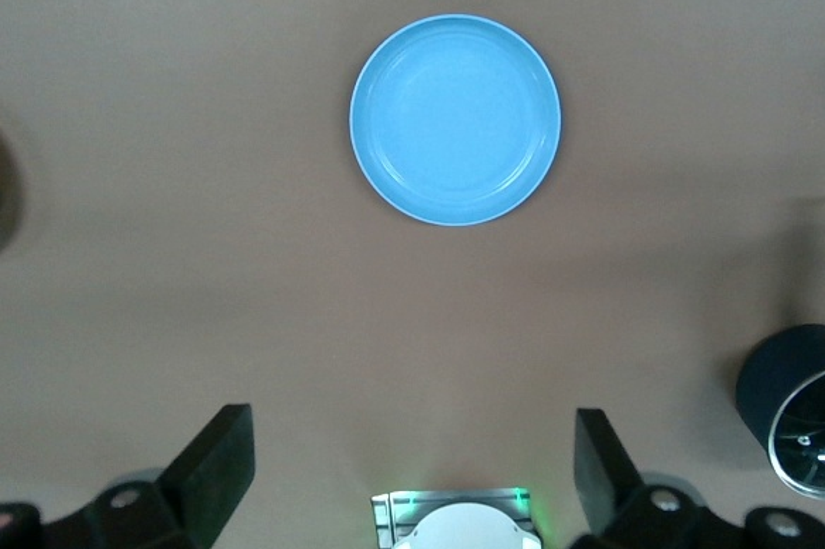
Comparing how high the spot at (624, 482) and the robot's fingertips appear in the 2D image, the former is lower.
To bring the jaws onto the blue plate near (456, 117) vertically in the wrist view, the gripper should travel 0.118 m up.
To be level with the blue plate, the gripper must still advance 0.382 m.
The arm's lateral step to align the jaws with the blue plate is 0.016 m right.
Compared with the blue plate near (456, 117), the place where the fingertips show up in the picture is lower.
